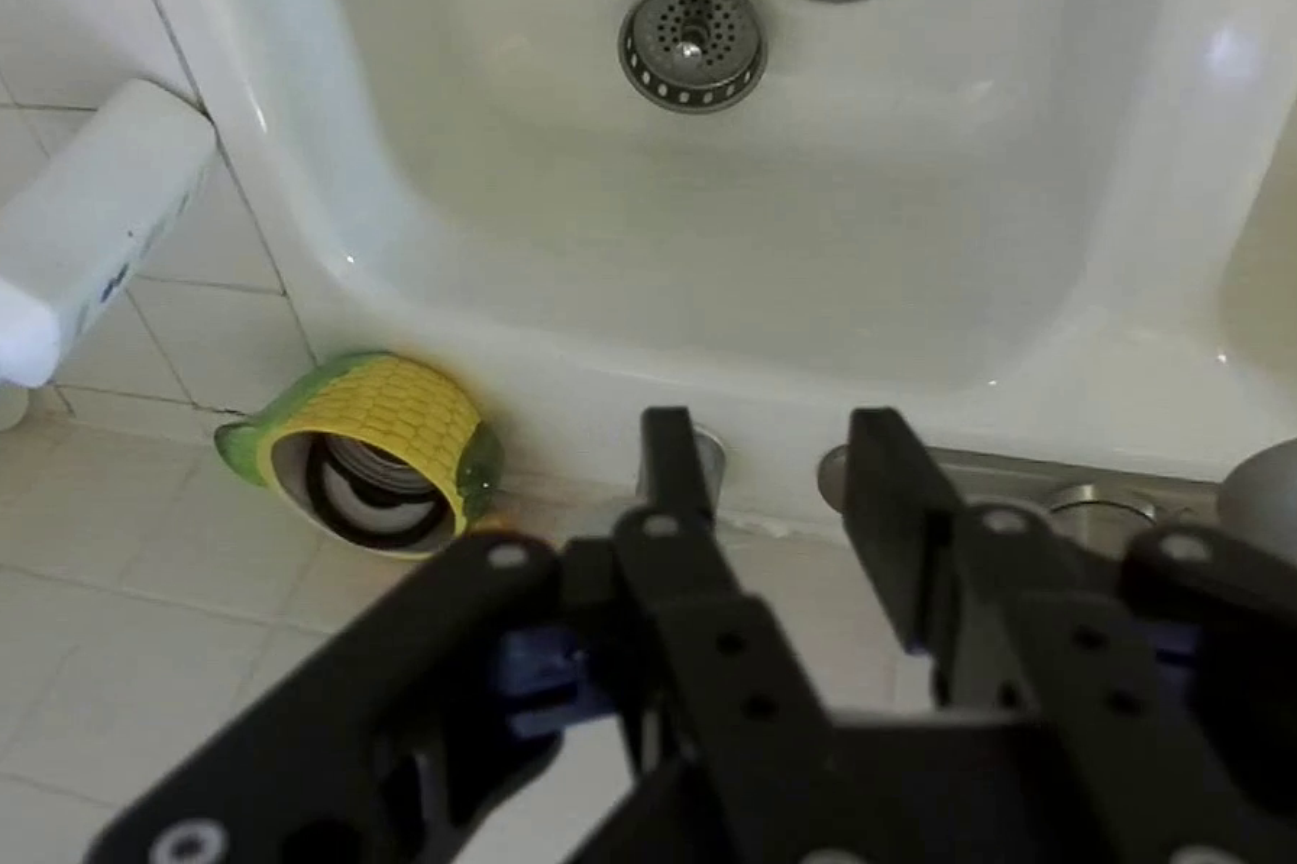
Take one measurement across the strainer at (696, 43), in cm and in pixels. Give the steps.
True size ~ 7.7 cm
Opposite edges: (624, 71), (757, 21)
Apparent size = sqrt((757 - 624)**2 + (71 - 21)**2) = 142 px
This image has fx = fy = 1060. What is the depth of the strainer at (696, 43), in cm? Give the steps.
Distance from the camera = focal length * true size / apparent size = 1060 * 7.7 / 142 = 57.5 cm
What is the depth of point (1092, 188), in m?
0.44
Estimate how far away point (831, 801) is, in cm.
7.6
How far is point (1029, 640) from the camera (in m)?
0.10
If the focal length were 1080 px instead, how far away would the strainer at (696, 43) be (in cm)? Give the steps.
Distance from the camera = focal length * true size / apparent size = 1080 * 7.7 / 142 = 58.6 cm
